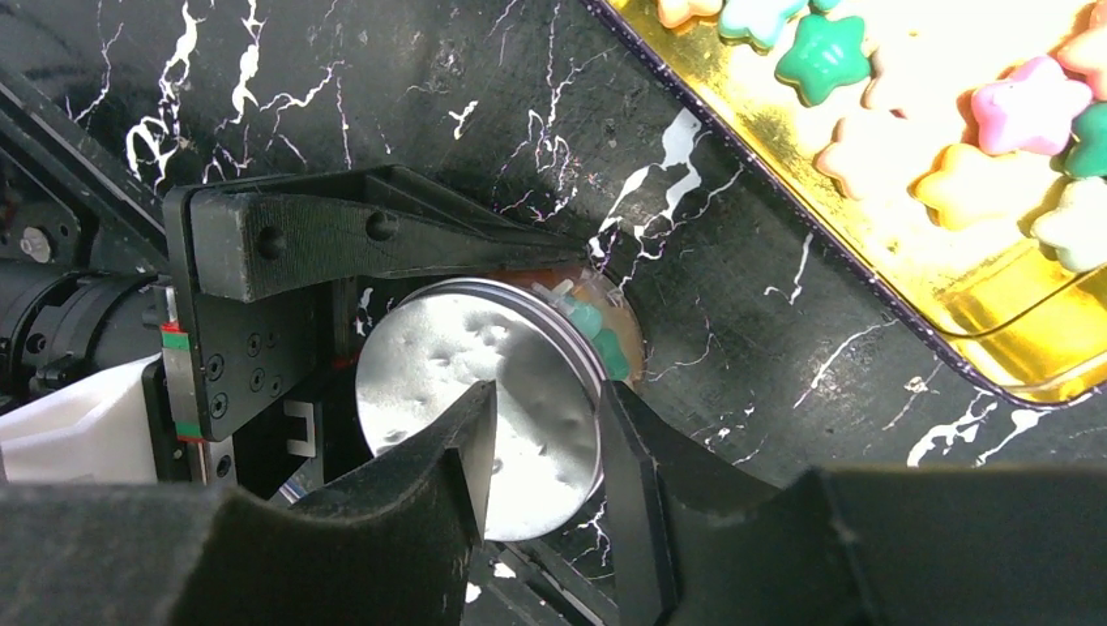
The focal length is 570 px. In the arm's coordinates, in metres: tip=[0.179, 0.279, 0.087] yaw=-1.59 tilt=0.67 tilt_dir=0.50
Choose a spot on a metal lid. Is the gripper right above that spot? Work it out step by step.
Metal lid: pixel (470, 331)
Spot straight below the gripper: (604, 328)
Error right in the image ≈ -0.025 m
Error up in the image ≈ 0.012 m
Image right, in the arm's axes = (cos(yaw), sin(yaw)) = (cos(-1.59), sin(-1.59)) = (-0.019, -1.000)
Image up, in the arm's axes = (-sin(yaw), cos(yaw)) = (1.000, -0.019)
Move = error right × image right + error up × image up = -0.025 × (-0.019, -1.000) + 0.012 × (1.000, -0.019) = (0.012, 0.025) m
New position = tip + move = (0.179, 0.279) + (0.012, 0.025) = (0.191, 0.304) m
Length of the move = √(0.012² + 0.025²) = 0.028 m
Lined up (within 0.02 m)? 0.028 ≥ 0.02, so no
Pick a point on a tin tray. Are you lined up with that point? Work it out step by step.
Tin tray: pixel (974, 286)
Spot straight below the gripper: (604, 328)
Error right in the image ≈ 0.111 m
Error up in the image ≈ 0.022 m
Image right, in the arm's axes = (cos(yaw), sin(yaw)) = (cos(-1.59), sin(-1.59)) = (-0.019, -1.000)
Image up, in the arm's axes = (-sin(yaw), cos(yaw)) = (1.000, -0.019)
Move = error right × image right + error up × image up = 0.111 × (-0.019, -1.000) + 0.022 × (1.000, -0.019) = (0.020, -0.111) m
New position = tip + move = (0.179, 0.279) + (0.020, -0.111) = (0.199, 0.168) m
Length of the move = √(0.020² + (-0.111)²) = 0.113 m
Lined up (within 0.02 m)? 0.113 ≥ 0.02, so no
